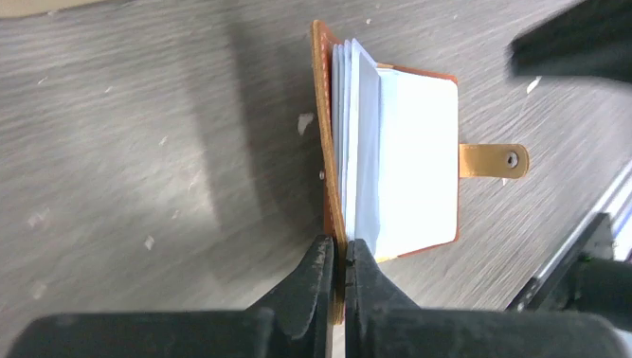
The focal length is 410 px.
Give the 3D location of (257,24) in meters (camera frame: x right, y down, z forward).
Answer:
(-0.024, -0.063, 0.172)

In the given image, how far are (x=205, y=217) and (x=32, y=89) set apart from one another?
2.62 inches

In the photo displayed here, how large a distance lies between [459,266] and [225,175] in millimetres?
175

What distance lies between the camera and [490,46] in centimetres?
28.0

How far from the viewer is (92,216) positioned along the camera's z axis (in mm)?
136

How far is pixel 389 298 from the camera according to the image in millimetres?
86

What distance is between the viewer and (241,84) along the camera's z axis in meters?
0.168

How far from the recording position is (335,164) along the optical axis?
0.144 m

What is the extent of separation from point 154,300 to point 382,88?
0.428ft

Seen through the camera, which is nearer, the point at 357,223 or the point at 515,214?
the point at 357,223

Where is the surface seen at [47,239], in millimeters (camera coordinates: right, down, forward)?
(-82, 19, 129)

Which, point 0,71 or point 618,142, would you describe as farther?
point 618,142

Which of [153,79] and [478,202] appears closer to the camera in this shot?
[153,79]

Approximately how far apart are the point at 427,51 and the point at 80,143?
0.186 metres

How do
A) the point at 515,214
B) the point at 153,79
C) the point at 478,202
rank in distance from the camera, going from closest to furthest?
the point at 153,79 → the point at 478,202 → the point at 515,214

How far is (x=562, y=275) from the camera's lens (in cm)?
34.7

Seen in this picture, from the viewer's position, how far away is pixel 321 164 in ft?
0.631

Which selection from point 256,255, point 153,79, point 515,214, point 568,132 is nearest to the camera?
point 153,79

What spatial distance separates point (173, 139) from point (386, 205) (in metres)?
0.102

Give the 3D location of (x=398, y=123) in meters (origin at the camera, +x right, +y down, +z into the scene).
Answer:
(0.041, -0.027, 0.201)

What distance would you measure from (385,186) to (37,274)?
14.0 cm

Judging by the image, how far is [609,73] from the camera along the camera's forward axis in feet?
0.390

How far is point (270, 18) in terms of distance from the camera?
0.575 feet
